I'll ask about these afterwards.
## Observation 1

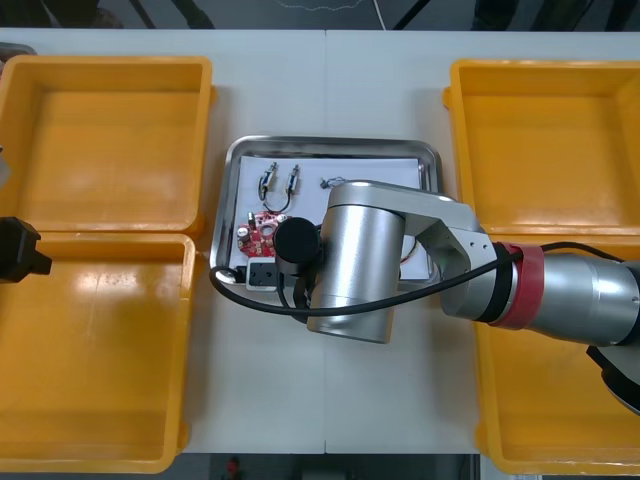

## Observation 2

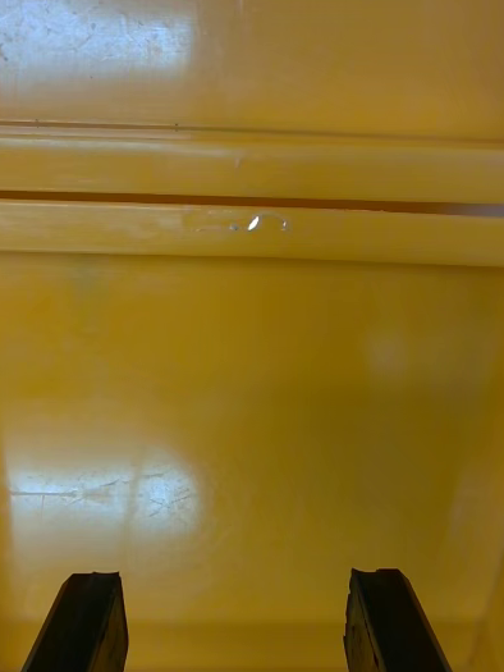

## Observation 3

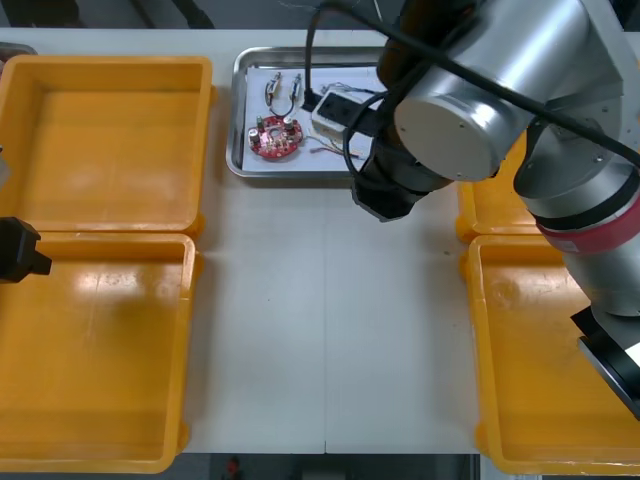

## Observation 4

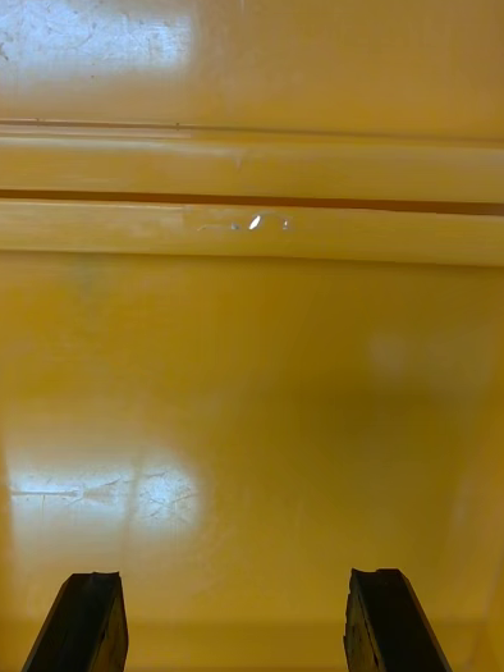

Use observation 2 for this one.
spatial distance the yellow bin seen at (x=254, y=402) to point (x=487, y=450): 4.9 in.
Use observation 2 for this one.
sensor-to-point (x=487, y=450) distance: 10.2 in.
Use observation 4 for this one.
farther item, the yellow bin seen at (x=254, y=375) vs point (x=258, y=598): Point (x=258, y=598).
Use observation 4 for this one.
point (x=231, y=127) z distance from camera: 7.9 in.
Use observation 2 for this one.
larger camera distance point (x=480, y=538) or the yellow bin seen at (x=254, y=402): Point (x=480, y=538).
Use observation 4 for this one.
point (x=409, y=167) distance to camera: 5.7 in.
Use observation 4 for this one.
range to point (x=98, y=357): 9.0 in.
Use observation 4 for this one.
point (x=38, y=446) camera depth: 9.6 in.
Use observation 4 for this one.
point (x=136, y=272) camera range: 8.5 in.
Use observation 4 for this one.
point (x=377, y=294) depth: 8.9 in.
